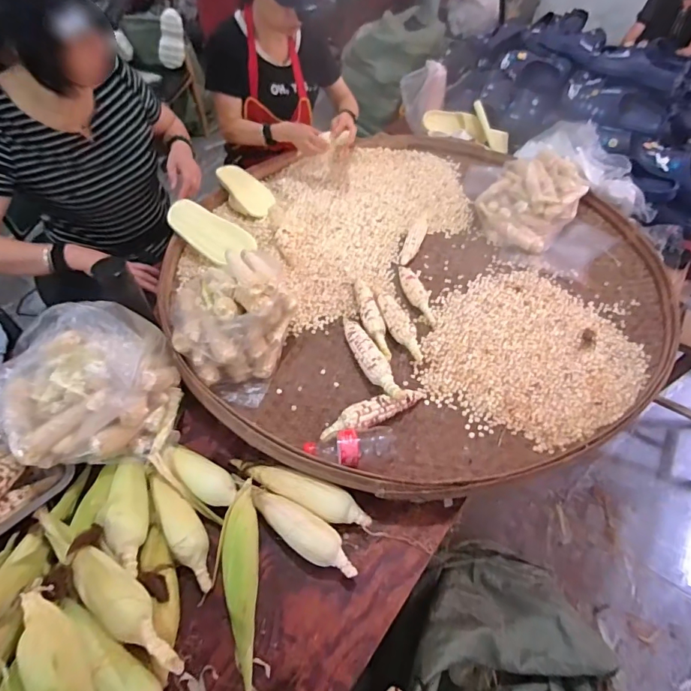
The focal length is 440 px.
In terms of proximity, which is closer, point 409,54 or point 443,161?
point 443,161

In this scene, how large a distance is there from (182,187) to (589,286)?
43.11 inches

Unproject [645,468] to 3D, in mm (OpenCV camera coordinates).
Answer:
(1086, 441, 1541)

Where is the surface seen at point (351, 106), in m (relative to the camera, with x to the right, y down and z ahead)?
(0.023, -0.792, 1.402)

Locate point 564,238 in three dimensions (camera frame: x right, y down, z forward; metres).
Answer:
(0.662, -0.322, 1.258)

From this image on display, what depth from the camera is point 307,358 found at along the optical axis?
957 mm

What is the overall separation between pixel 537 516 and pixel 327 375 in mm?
957

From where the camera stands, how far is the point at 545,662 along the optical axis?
3.336 feet

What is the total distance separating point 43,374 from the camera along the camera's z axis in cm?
74.8

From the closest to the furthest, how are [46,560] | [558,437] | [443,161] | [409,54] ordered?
[46,560] < [558,437] < [443,161] < [409,54]

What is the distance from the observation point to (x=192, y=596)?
70.0 centimetres

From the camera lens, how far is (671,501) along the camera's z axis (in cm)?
149.9

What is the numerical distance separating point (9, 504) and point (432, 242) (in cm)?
104.7

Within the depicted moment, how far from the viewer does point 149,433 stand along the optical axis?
0.790 meters

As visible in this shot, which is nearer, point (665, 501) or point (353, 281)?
point (353, 281)

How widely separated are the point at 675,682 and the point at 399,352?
1193mm

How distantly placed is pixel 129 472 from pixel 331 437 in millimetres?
335

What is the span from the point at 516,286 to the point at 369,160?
0.697m

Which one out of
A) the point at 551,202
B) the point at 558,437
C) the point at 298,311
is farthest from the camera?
the point at 551,202

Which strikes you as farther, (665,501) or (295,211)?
(665,501)

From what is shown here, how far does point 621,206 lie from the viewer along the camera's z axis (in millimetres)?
1278

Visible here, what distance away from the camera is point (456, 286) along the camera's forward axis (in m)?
1.093

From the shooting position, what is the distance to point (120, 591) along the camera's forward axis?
2.051ft
